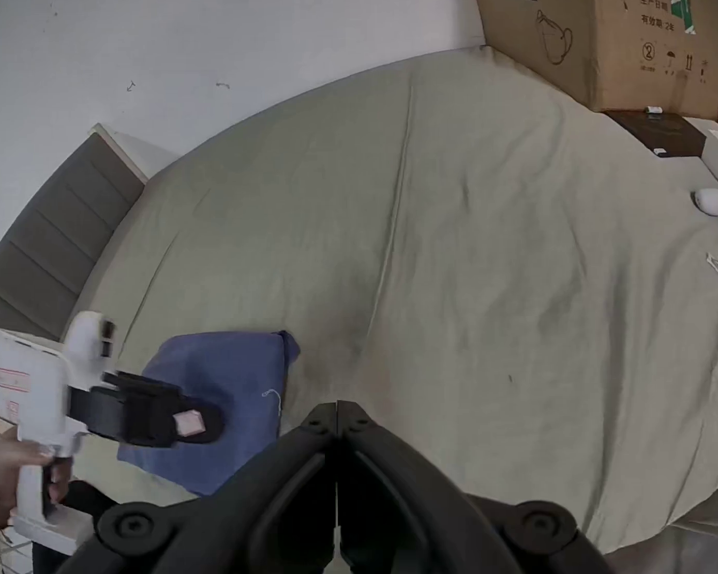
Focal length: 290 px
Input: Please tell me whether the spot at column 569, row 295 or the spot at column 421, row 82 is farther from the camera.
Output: The farther one is the spot at column 421, row 82.
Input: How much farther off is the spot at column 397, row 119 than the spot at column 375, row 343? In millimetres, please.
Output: by 243 millimetres
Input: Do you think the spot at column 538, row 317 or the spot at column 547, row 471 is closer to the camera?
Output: The spot at column 547, row 471 sits closer.
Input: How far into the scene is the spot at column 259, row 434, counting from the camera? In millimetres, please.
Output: The camera is 244 millimetres from the spot at column 259, row 434.
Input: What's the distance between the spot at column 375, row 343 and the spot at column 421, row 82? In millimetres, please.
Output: Around 675 millimetres.
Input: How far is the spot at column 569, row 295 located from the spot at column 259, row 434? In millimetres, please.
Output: They're about 327 millimetres apart.
